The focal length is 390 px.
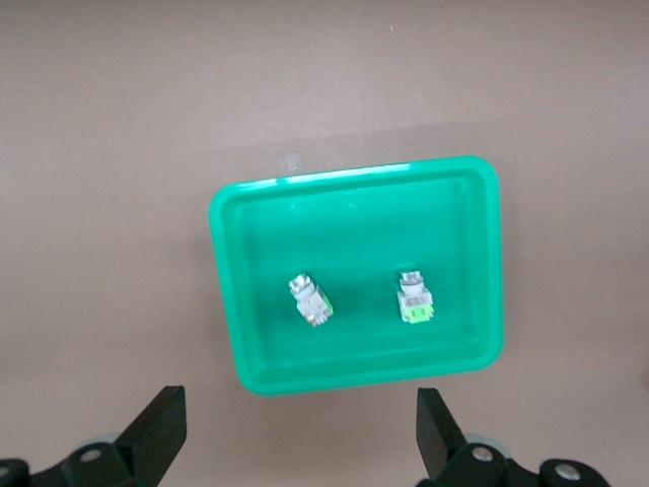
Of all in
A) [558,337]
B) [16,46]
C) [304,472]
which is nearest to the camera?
[16,46]

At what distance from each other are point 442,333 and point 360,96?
1.012 feet

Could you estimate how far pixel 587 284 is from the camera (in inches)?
19.55

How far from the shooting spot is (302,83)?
0.44 meters

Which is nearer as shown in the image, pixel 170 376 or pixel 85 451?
pixel 85 451

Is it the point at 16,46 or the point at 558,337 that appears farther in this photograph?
the point at 558,337

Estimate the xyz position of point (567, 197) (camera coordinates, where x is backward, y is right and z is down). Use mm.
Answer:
(-472, 290, -61)

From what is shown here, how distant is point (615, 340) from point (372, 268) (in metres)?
0.34

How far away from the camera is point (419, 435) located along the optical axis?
14.6 cm

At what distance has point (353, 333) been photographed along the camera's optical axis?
1.657ft

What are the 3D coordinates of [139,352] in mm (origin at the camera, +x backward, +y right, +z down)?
(-506, -244, 136)

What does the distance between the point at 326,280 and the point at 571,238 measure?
0.31 m

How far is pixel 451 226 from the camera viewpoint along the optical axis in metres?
0.48

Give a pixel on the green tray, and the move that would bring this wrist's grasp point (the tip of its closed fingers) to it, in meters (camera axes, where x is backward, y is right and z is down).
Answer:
(355, 218), offset (-0.308, 0.044, -0.097)

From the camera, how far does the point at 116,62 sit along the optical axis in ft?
1.41

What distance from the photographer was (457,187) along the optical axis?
466 mm

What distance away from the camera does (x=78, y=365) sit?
50.9 centimetres

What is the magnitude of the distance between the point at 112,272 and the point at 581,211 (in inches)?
22.87
